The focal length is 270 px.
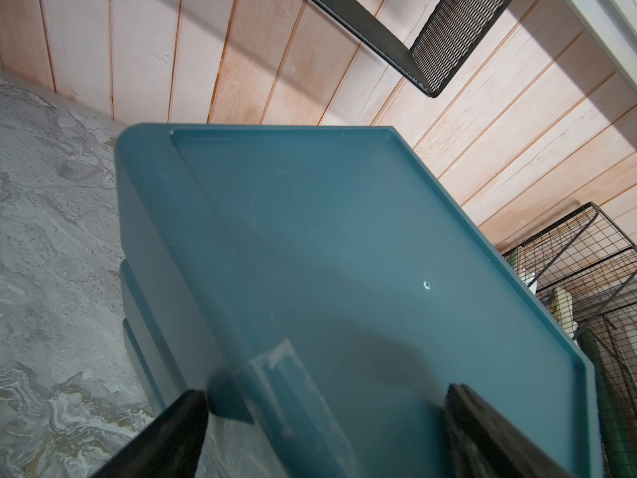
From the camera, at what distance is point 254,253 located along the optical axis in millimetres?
92

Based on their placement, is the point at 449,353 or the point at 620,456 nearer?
the point at 449,353

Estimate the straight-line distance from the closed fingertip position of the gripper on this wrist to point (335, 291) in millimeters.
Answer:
34

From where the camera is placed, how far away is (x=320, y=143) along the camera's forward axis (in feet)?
0.489

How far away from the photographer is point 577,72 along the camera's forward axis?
31.9 cm

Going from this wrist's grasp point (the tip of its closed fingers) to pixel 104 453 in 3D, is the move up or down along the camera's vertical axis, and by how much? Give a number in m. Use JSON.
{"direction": "down", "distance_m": 0.097}

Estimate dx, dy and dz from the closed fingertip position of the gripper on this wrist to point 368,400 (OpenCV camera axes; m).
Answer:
(0.012, -0.006, -0.014)

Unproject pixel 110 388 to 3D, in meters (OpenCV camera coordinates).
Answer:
(-0.169, 0.114, 0.221)

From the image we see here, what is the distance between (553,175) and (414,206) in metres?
0.409

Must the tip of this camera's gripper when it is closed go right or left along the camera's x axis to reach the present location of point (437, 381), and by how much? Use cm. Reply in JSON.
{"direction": "right", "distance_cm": 4.1}

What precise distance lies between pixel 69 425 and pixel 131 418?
3.8 centimetres

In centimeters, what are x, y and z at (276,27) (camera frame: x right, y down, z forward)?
(-4.7, -22.3, 30.8)

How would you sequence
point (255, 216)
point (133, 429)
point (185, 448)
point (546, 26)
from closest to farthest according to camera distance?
point (185, 448), point (255, 216), point (133, 429), point (546, 26)

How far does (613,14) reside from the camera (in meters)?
0.246

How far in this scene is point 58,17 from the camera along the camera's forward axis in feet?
1.029

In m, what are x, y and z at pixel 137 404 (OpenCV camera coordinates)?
(-0.149, 0.128, 0.223)

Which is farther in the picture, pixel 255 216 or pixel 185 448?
pixel 255 216

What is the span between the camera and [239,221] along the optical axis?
97 millimetres

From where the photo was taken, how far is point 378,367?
88 millimetres

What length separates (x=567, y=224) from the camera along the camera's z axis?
454 millimetres

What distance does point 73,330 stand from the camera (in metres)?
0.230

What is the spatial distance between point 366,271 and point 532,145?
1.388 feet

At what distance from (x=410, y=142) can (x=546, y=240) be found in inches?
12.78

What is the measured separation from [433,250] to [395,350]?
0.234 ft

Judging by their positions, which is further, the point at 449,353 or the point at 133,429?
the point at 133,429

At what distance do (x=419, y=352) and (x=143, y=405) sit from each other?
23.9cm

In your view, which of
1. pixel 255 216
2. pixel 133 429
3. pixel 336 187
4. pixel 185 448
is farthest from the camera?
pixel 133 429
